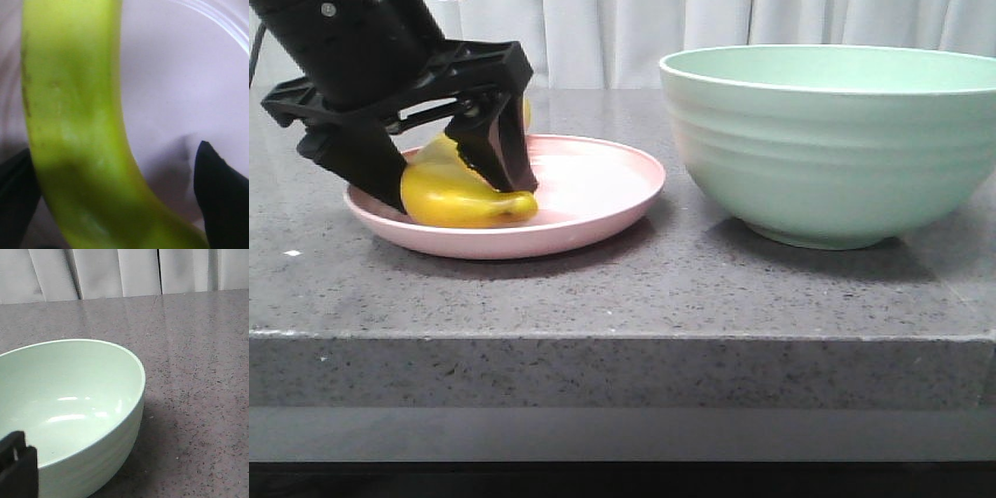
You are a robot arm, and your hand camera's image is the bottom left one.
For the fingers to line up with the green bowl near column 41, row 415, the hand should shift 12 centimeters to the left.
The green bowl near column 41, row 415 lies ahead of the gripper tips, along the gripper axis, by 25 centimeters.
